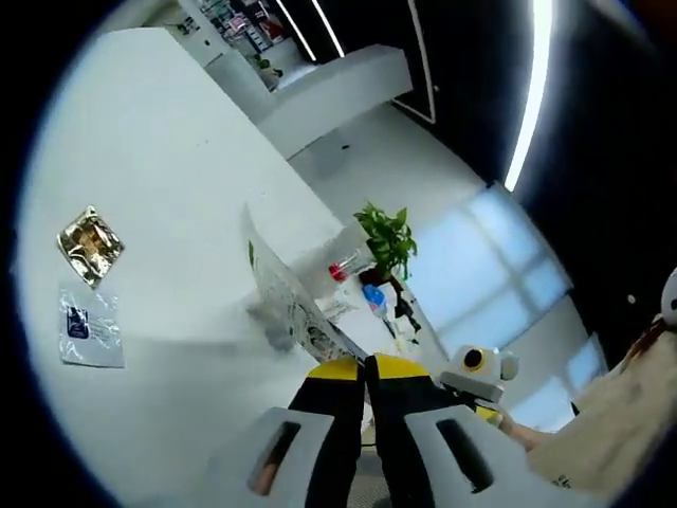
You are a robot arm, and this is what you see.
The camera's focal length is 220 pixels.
The estimated depth of pixel (445, 306) from the camera is 7 ft.
Between pixel (527, 343) and pixel (300, 112), the greater distance from the camera belongs to pixel (300, 112).
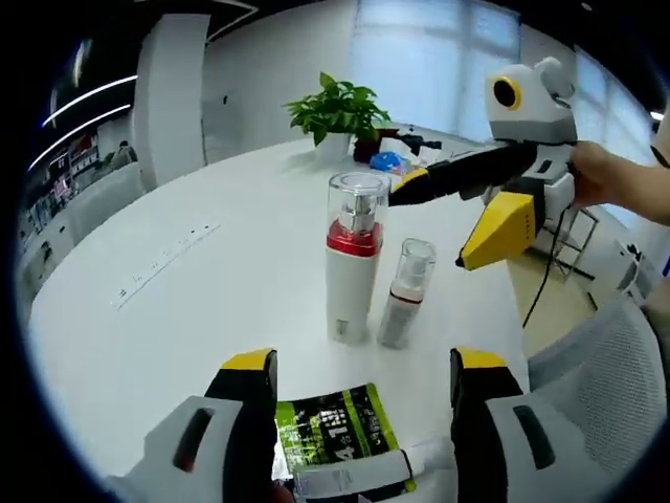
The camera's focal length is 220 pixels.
The estimated depth of pixel (464, 149) from the camera is 6 ft.
Between pixel (361, 133) and pixel (320, 402), the greater distance from the camera belongs to pixel (361, 133).
